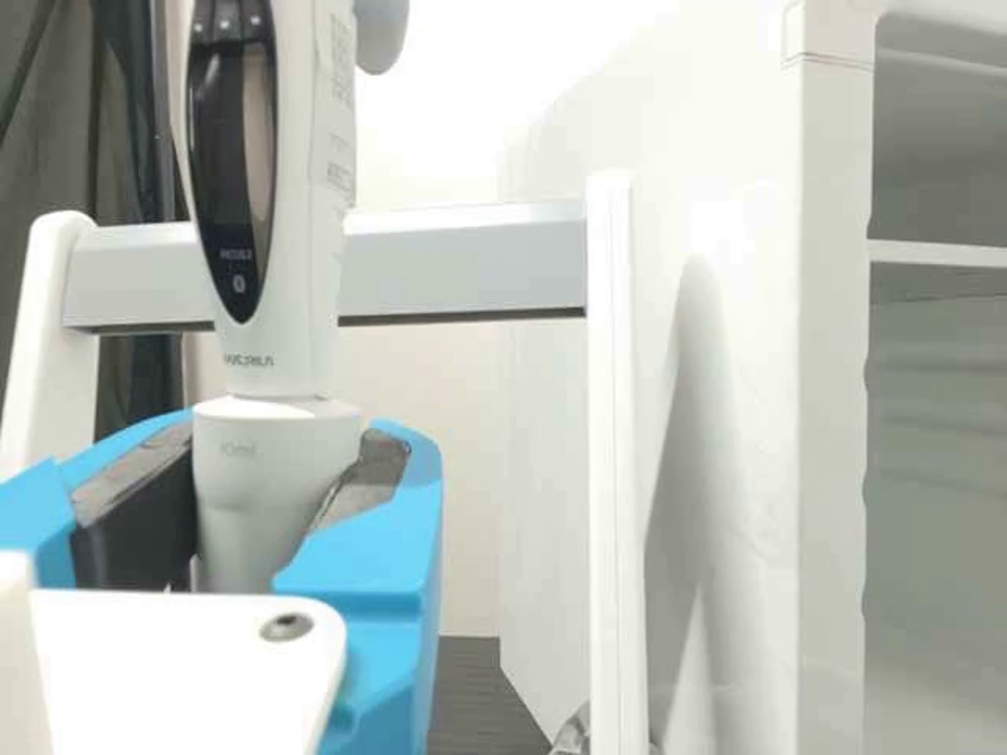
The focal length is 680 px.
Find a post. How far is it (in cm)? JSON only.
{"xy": [614, 458], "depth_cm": 26.6}
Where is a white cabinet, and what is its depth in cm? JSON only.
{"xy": [716, 395], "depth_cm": 29.7}
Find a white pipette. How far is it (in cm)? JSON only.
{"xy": [299, 299], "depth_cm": 10.9}
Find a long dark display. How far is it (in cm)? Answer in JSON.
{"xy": [238, 172], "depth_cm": 10.1}
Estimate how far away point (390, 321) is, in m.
0.31
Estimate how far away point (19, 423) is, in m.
0.31
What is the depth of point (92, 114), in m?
1.07
